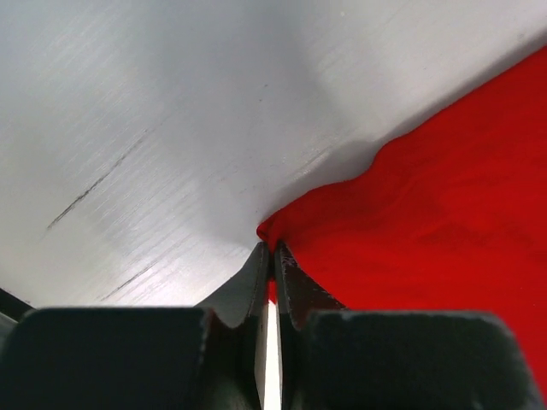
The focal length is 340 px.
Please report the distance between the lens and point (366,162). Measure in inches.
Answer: Roughly 5.2 inches from the viewpoint.
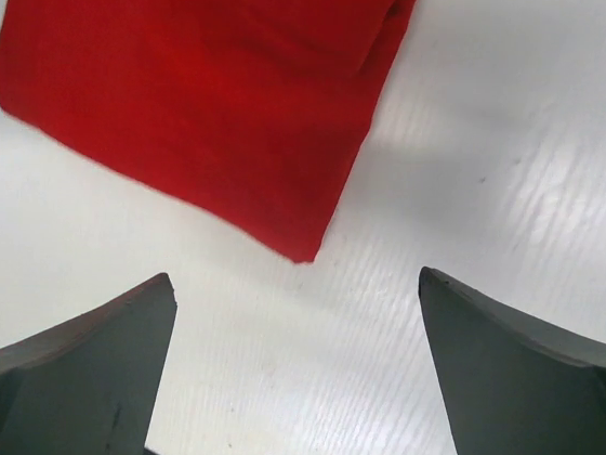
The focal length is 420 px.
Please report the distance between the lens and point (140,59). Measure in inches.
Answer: Roughly 9.4 inches from the viewpoint.
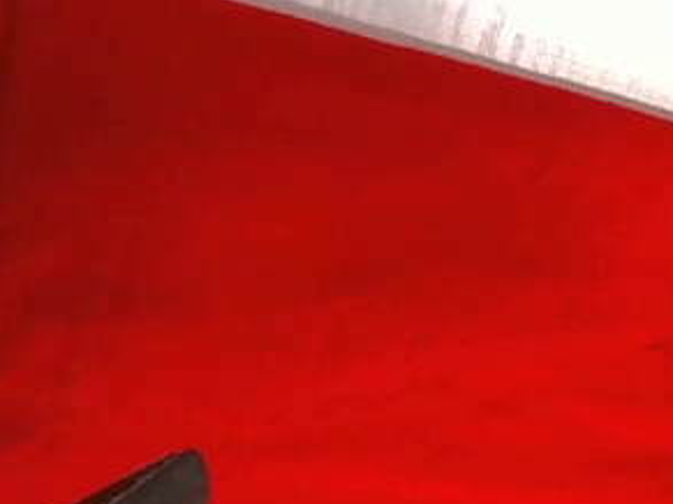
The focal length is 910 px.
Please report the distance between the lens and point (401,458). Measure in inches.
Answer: Roughly 8.3 inches from the viewpoint.
